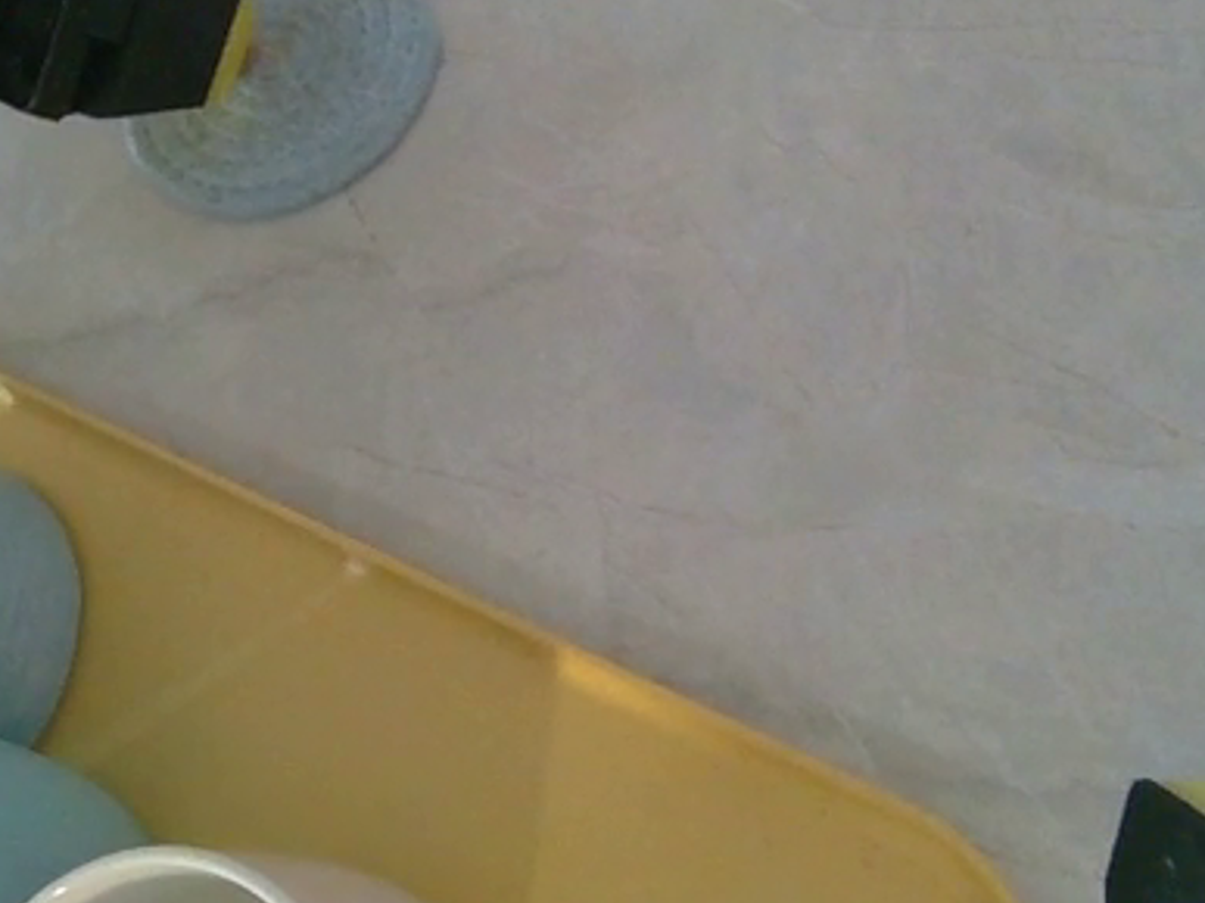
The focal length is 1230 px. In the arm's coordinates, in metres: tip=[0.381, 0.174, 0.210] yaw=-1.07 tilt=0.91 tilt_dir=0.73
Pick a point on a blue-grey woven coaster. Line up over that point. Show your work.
Blue-grey woven coaster: pixel (316, 70)
Going straight down, the gripper lands at: (755, 900)
Gap right in the image: about -0.116 m
Gap up in the image: about 0.245 m
Image right, in the arm's axes = (cos(yaw), sin(yaw)) = (cos(-1.07), sin(-1.07)) = (0.480, -0.877)
Image up, in the arm's axes = (-sin(yaw), cos(yaw)) = (0.877, 0.480)
Move = gap right * image right + gap up * image up = -0.116 * (0.480, -0.877) + 0.245 * (0.877, 0.480) = (0.159, 0.219) m
Target = tip + move = (0.381, 0.174) + (0.159, 0.219) = (0.540, 0.393) m
Length of the move = sqrt(0.159^2 + 0.219^2) = 0.271 m
Already lined up (within 0.02 m)? 0.271 >= 0.02, so no
